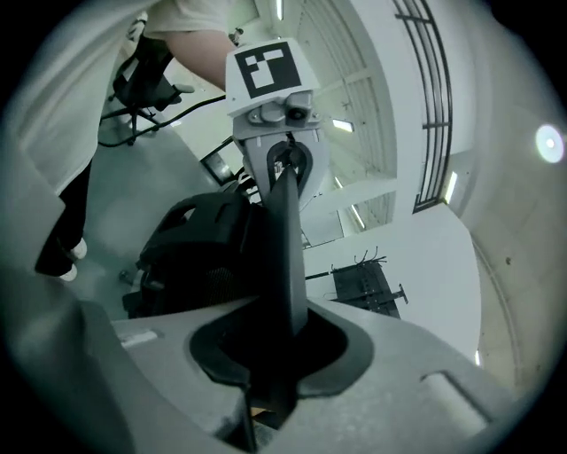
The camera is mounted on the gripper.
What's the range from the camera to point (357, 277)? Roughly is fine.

I'd estimate 1.6m.

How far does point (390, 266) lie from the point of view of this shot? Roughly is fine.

Roughly 1.6m.

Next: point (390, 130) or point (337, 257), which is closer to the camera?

Point (390, 130) sits closer.

